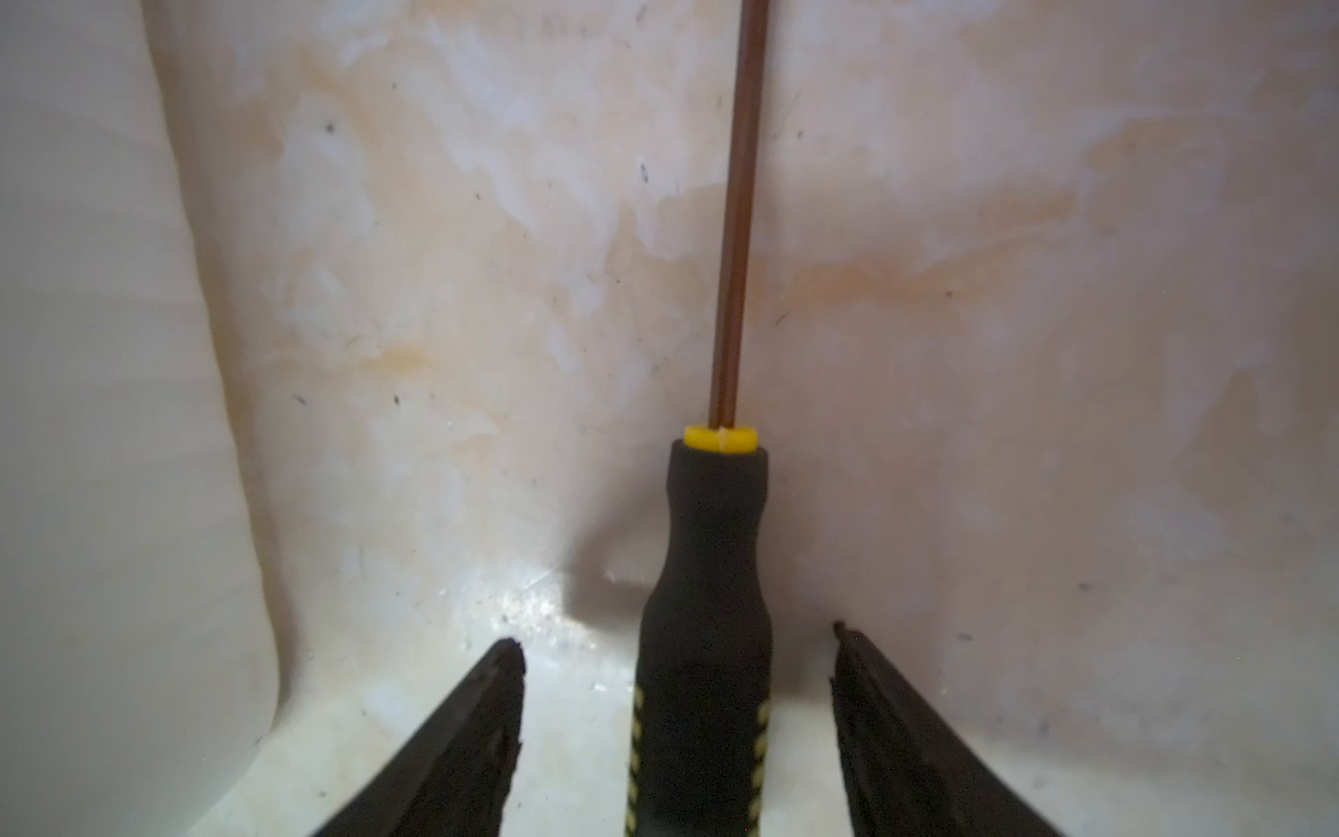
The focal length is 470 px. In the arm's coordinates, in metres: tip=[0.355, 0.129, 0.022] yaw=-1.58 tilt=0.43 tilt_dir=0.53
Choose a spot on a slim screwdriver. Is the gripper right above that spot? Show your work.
Slim screwdriver: pixel (706, 579)
Spot straight below the gripper: (666, 675)
Gap right in the picture: about 0.009 m
Gap up in the picture: about 0.023 m
Picture right, in the arm's axes = (cos(yaw), sin(yaw)) = (cos(-1.58), sin(-1.58)) = (-0.009, -1.000)
Picture up, in the arm's axes = (-sin(yaw), cos(yaw)) = (1.000, -0.009)
Move = gap right * picture right + gap up * picture up = 0.009 * (-0.009, -1.000) + 0.023 * (1.000, -0.009) = (0.023, -0.009) m
Goal = tip + move = (0.355, 0.129) + (0.023, -0.009) = (0.378, 0.120) m
Length of the move = sqrt(0.023^2 + (-0.009)^2) = 0.025 m
Lined up (within 0.02 m)? 0.025 >= 0.02, so no
